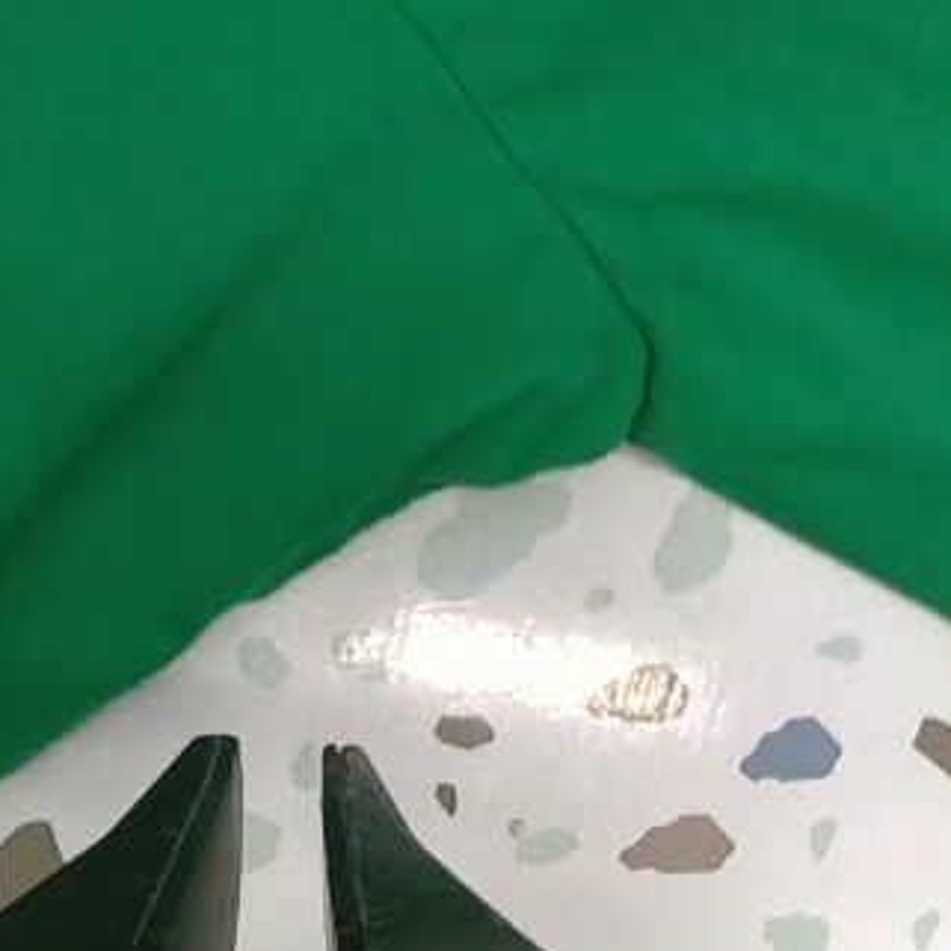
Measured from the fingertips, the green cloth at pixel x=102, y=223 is 3.1 inches away.
